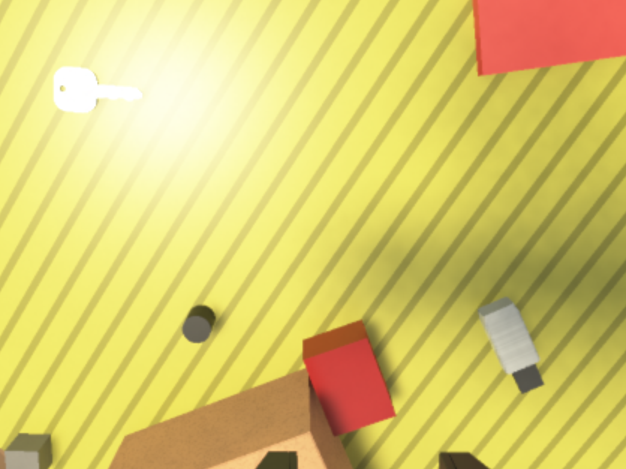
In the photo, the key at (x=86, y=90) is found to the left of the gripper.
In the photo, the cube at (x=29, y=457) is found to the left of the gripper.
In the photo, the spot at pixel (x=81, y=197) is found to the left of the gripper.
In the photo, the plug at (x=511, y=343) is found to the right of the gripper.
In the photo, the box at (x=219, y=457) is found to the left of the gripper.
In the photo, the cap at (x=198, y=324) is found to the left of the gripper.
